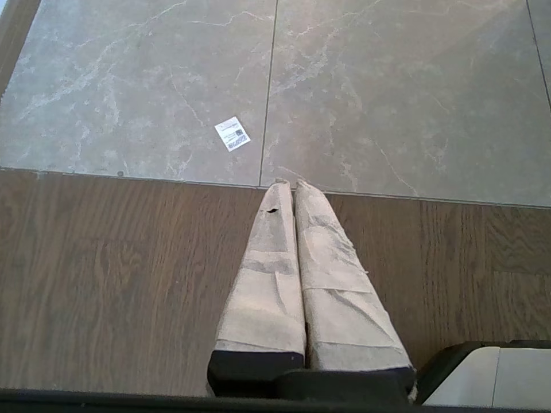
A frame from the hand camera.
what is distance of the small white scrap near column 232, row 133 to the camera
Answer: 79.0 cm
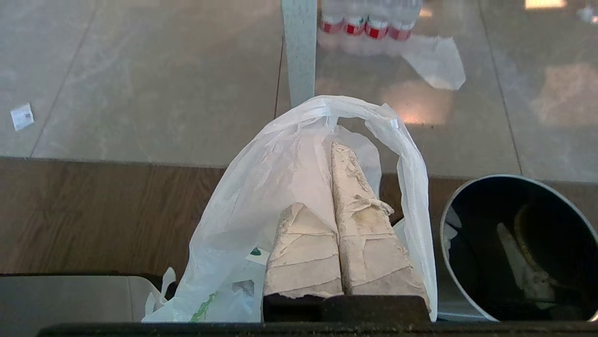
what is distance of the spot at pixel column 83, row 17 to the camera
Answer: 94.5 cm
